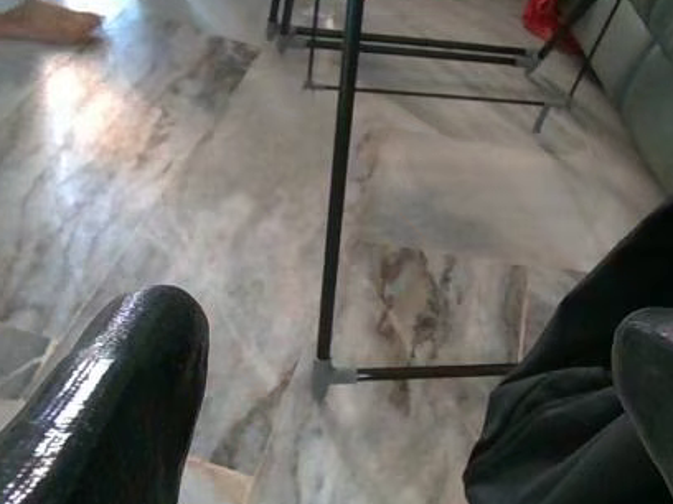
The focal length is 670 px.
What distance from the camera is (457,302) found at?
40.03 inches

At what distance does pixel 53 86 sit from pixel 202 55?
0.901 feet

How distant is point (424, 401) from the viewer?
0.90 m

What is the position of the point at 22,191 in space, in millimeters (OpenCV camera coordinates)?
(-468, -89, 1044)

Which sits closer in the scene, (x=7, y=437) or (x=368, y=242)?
(x=7, y=437)

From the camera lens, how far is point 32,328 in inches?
35.21

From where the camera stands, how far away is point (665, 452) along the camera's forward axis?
0.287 ft

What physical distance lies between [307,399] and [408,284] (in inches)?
10.02

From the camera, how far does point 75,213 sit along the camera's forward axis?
3.385ft

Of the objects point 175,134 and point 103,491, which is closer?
point 103,491

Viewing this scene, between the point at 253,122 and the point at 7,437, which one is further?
the point at 253,122

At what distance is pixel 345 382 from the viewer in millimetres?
857

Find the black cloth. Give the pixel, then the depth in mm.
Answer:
[670, 392], 85 mm

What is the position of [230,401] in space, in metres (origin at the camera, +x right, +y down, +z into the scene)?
(-0.134, 0.192, 0.863)

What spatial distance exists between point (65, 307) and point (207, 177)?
1.039ft

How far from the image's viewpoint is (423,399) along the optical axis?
90.2 centimetres

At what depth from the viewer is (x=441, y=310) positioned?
1.00 meters

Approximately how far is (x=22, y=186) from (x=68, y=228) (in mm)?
111
